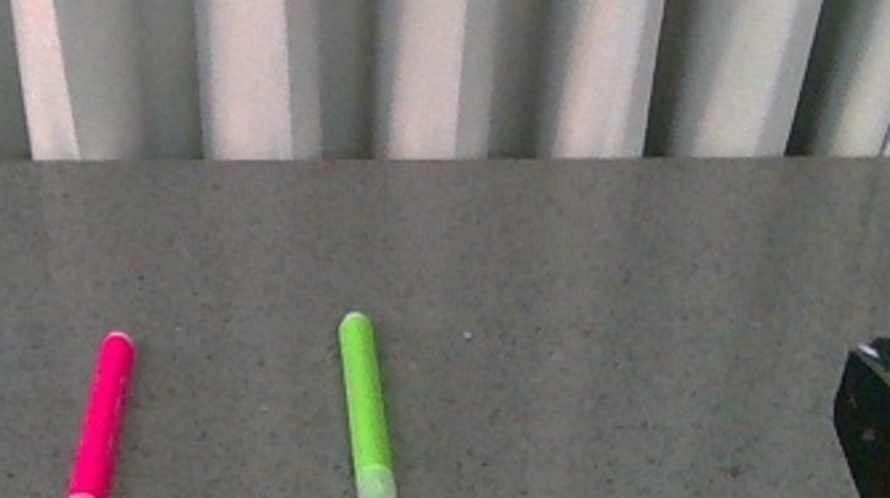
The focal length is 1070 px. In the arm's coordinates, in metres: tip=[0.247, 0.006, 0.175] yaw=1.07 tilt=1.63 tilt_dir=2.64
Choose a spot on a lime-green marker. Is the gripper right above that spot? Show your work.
Lime-green marker: pixel (369, 438)
Spot straight below the gripper: below the picture
Error right in the picture ≈ 0.014 m
Error up in the picture ≈ 0.260 m
Picture right, in the arm's axes = (cos(yaw), sin(yaw)) = (cos(1.07), sin(1.07)) = (0.480, 0.877)
Picture up, in the arm's axes = (-sin(yaw), cos(yaw)) = (-0.877, 0.480)
Move = error right × picture right + error up × picture up = 0.014 × (0.480, 0.877) + 0.260 × (-0.877, 0.480) = (-0.221, 0.137) m
Target = tip + move = (0.247, 0.006) + (-0.221, 0.137) = (0.026, 0.143) m
Distance to move = √((-0.221)² + 0.137²) = 0.260 m
Lined up (within 0.02 m)? 0.260 ≥ 0.02, so no
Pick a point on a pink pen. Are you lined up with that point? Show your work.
Pink pen: pixel (97, 448)
Spot straight below the gripper: below the picture
Error right in the picture ≈ -0.099 m
Error up in the picture ≈ 0.255 m
Picture right, in the arm's axes = (cos(yaw), sin(yaw)) = (cos(1.07), sin(1.07)) = (0.480, 0.877)
Picture up, in the arm's axes = (-sin(yaw), cos(yaw)) = (-0.877, 0.480)
Move = error right × picture right + error up × picture up = -0.099 × (0.480, 0.877) + 0.255 × (-0.877, 0.480) = (-0.271, 0.036) m
Target = tip + move = (0.247, 0.006) + (-0.271, 0.036) = (-0.024, 0.042) m
Distance to move = √((-0.271)² + 0.036²) = 0.273 m
Lined up (within 0.02 m)? 0.273 ≥ 0.02, so no
